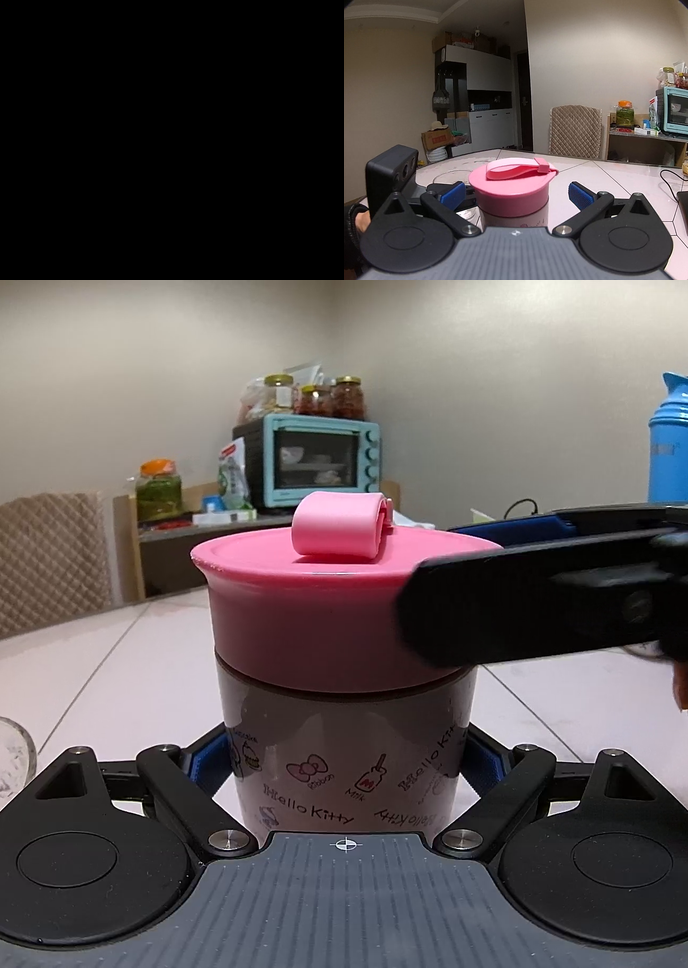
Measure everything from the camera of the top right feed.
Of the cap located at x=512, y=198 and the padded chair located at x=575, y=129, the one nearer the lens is the cap.
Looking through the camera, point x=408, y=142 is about 1.91 meters away.
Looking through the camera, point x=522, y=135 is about 3.42 meters away.
